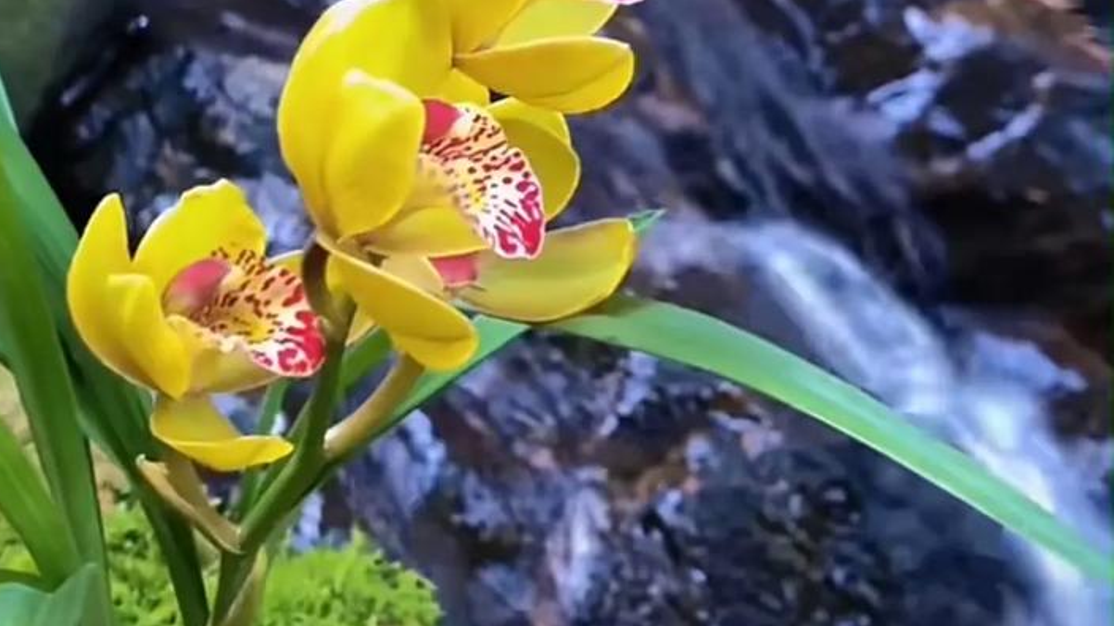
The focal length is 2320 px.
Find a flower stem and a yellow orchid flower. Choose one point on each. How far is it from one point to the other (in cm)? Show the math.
Flower stem: at (291, 473), depth: about 51.9 cm
Yellow orchid flower: at (412, 165), depth: about 45.9 cm
Offset in the image plane: about 7.7 cm
Depth offset = 51.9 - 45.9 = 6.0 cm
Total distance = sqrt(offset in the image plane^2 + depth offset^2) = sqrt(7.7^2 + 6.0^2) = 9.8 cm
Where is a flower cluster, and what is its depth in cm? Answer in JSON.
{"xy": [394, 165], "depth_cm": 45.7}
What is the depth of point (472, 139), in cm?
47.0
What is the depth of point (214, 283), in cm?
49.2
